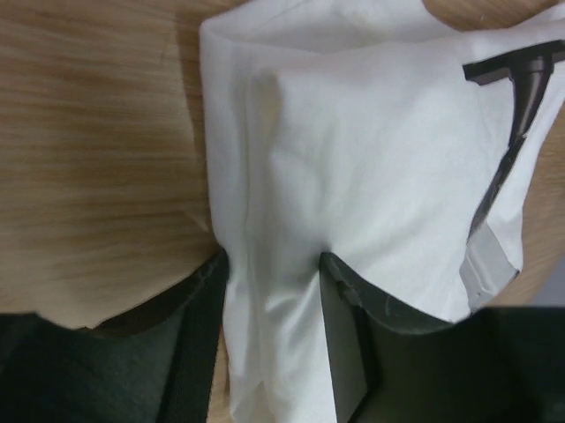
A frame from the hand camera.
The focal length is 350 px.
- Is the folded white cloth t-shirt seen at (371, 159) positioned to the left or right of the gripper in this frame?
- Right
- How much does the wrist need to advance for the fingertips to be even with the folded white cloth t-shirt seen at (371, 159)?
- Around 0.021 m
